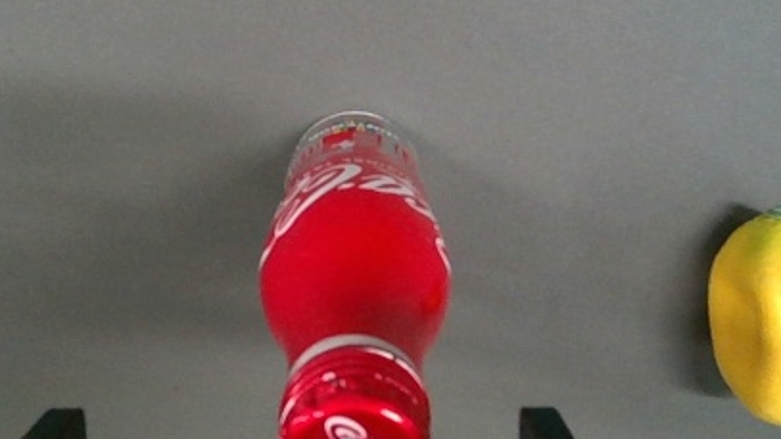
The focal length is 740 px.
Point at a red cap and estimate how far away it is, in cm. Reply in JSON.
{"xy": [355, 407], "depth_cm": 11.6}
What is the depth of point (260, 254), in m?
0.309
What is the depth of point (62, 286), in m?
0.315
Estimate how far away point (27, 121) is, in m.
0.296
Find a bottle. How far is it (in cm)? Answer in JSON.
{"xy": [355, 269], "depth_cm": 15.8}
